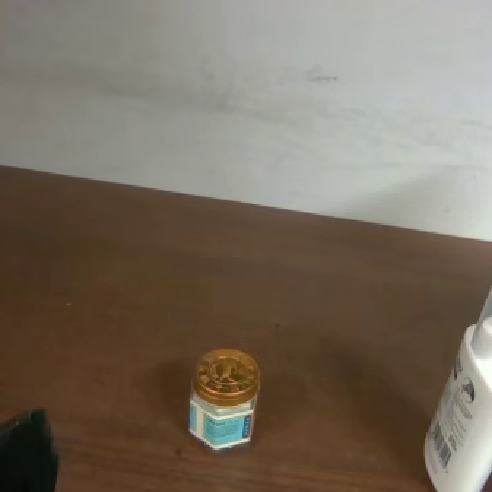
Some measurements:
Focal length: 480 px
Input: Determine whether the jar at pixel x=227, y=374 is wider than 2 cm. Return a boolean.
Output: True
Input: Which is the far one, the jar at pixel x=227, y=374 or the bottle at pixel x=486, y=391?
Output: The jar is the farther one.
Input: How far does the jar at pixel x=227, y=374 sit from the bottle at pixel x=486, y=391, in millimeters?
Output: Somewhere around 141 mm.
